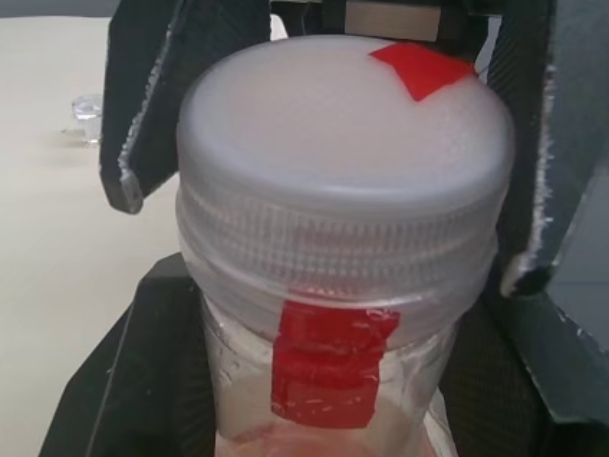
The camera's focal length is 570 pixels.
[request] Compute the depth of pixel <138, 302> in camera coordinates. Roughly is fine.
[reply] Relative to the camera, pixel <138, 302> sits at a depth of 0.07m.
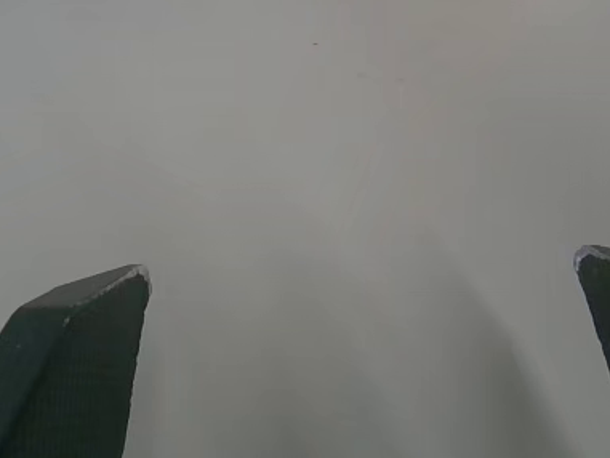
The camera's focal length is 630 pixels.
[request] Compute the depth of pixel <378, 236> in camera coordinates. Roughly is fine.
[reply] Relative to the camera, pixel <378, 236> sits at a depth of 0.14m.
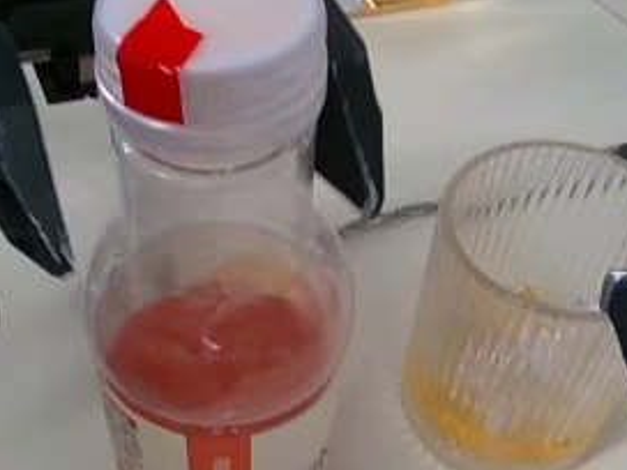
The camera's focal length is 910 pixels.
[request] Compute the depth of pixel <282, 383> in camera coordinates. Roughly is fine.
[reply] Relative to the camera, pixel <282, 383> sits at a depth of 0.19m.
